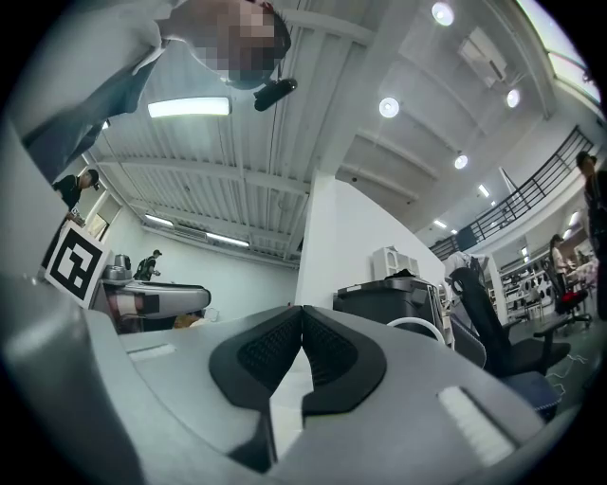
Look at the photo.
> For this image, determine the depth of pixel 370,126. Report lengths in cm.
375.5 cm
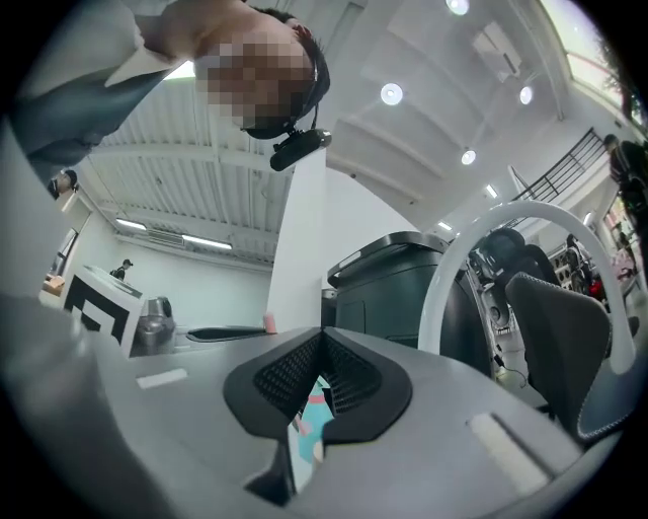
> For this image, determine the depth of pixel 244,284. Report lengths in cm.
404.6 cm
